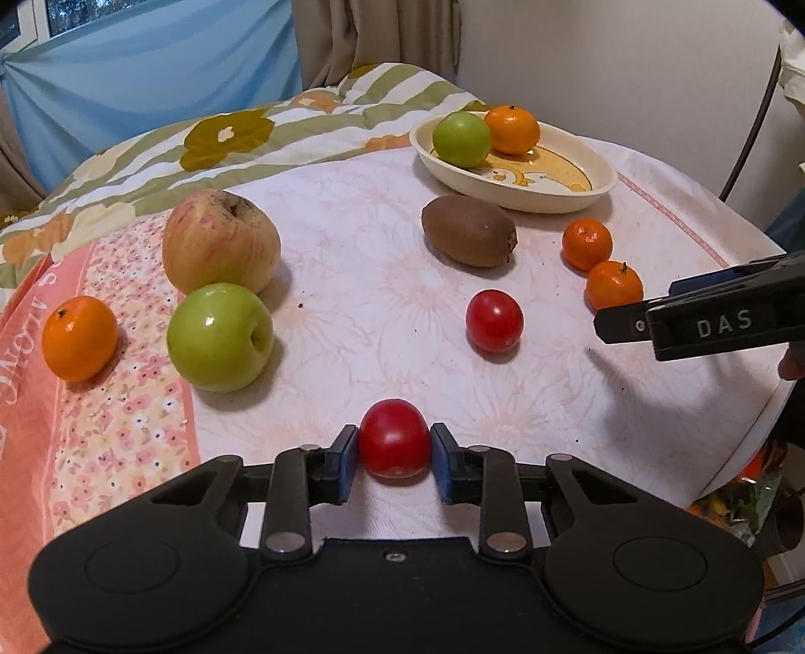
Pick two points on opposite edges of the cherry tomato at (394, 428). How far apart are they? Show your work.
True span ≈ 3.3 cm
Edge pixels: (394, 398), (395, 480)
Span in pixels = √((395 − 394)² + (480 − 398)²) = 82 px
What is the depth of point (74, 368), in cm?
16.6
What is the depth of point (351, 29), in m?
0.89
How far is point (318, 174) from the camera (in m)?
0.32
